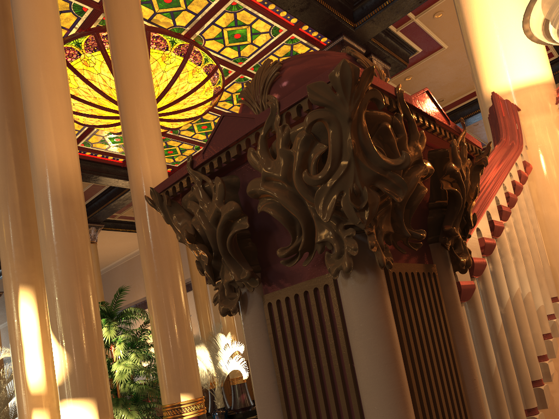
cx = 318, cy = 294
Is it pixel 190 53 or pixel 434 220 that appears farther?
pixel 190 53

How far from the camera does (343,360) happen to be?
2.34 ft

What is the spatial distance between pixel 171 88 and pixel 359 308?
26.6 ft

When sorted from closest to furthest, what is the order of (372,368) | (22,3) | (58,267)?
(372,368)
(58,267)
(22,3)

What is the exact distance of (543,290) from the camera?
194 centimetres

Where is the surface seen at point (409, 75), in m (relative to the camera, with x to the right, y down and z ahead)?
(1.80, -4.43, 9.59)

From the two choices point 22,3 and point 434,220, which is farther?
point 22,3

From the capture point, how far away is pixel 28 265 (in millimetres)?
4084

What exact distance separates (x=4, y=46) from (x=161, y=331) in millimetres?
3041

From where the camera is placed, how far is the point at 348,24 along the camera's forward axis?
727 centimetres

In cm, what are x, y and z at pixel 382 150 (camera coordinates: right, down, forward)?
(9, -20, 65)

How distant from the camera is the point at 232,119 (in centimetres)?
71

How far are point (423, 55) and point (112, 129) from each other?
19.4 feet

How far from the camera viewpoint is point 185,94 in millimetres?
7912

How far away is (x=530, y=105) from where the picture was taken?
2.20m

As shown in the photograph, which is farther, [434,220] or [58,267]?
[58,267]

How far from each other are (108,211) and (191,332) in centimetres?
986

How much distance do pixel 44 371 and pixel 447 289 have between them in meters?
4.07

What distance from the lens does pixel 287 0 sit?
21.4 ft

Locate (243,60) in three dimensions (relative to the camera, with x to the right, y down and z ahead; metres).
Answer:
(-1.29, -3.96, 8.04)

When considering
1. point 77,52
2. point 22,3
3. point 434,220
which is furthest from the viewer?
point 77,52

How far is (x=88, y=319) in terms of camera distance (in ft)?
11.6

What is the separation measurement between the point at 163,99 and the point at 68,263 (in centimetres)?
523
